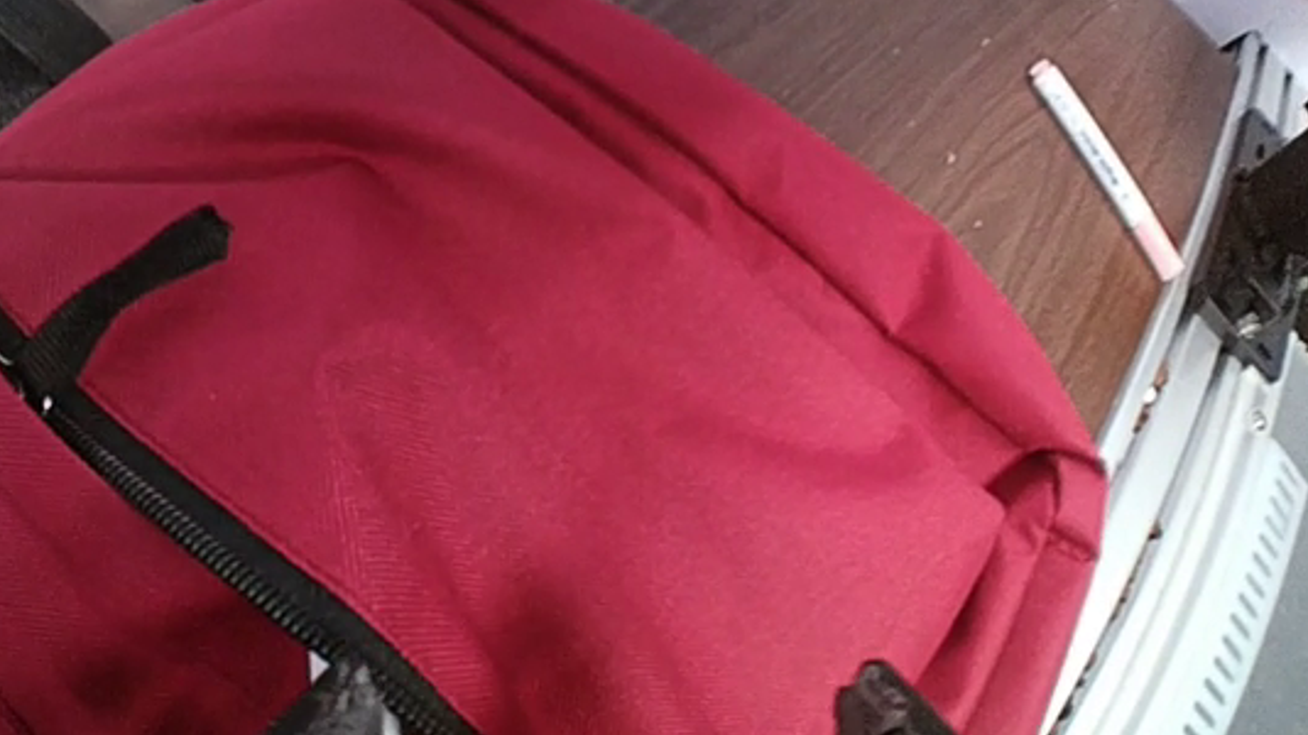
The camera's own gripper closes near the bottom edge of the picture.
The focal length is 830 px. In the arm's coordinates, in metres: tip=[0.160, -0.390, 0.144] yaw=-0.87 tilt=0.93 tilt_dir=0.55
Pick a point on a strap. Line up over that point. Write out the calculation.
Strap: at (18, 35)
Going straight down, the gripper lands at: (555, 702)
Offset right in the image ≈ -0.182 m
Offset up in the image ≈ 0.175 m
Image right, in the arm's axes = (cos(yaw), sin(yaw)) = (cos(-0.87), sin(-0.87)) = (0.645, -0.764)
Image up, in the arm's axes = (-sin(yaw), cos(yaw)) = (0.764, 0.645)
Move = offset right × image right + offset up × image up = -0.182 × (0.645, -0.764) + 0.175 × (0.764, 0.645) = (0.016, 0.252) m
Target = tip + move = (0.160, -0.390) + (0.016, 0.252) = (0.176, -0.138) m
Distance to move = √(0.016² + 0.252²) = 0.253 m
Lined up already (within 0.02 m)? 0.253 ≥ 0.02, so no
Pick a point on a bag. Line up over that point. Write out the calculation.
Bag: at (402, 327)
Going straight down, the gripper lands at: (555, 702)
Offset right in the image ≈ -0.032 m
Offset up in the image ≈ 0.069 m
Image right, in the arm's axes = (cos(yaw), sin(yaw)) = (cos(-0.87), sin(-0.87)) = (0.645, -0.764)
Image up, in the arm's axes = (-sin(yaw), cos(yaw)) = (0.764, 0.645)
Move = offset right × image right + offset up × image up = -0.032 × (0.645, -0.764) + 0.069 × (0.764, 0.645) = (0.032, 0.069) m
Target = tip + move = (0.160, -0.390) + (0.032, 0.069) = (0.192, -0.321) m
Distance to move = √(0.032² + 0.069²) = 0.076 m
Lined up already (within 0.02 m)? 0.076 ≥ 0.02, so no
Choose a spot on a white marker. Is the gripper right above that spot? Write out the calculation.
White marker: at (1052, 84)
Going straight down, the gripper lands at: (555, 702)
Offset right in the image ≈ 0.245 m
Offset up in the image ≈ 0.258 m
Image right, in the arm's axes = (cos(yaw), sin(yaw)) = (cos(-0.87), sin(-0.87)) = (0.645, -0.764)
Image up, in the arm's axes = (-sin(yaw), cos(yaw)) = (0.764, 0.645)
Move = offset right × image right + offset up × image up = 0.245 × (0.645, -0.764) + 0.258 × (0.764, 0.645) = (0.355, -0.021) m
Target = tip + move = (0.160, -0.390) + (0.355, -0.021) = (0.515, -0.411) m
Distance to move = √(0.355² + (-0.021)²) = 0.356 m
Lined up (within 0.02 m)? 0.356 ≥ 0.02, so no
